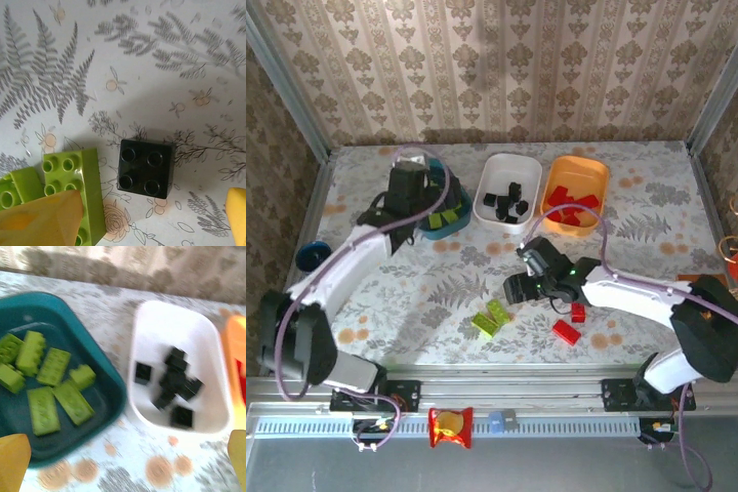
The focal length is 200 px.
Measured along the approach axis, the fingertips are short of the lime-green bricks at (x=73, y=168) by 33 millimeters.
Taken left-right from the claw, the lime-green bricks at (x=73, y=168) is located 51 millimeters to the left.
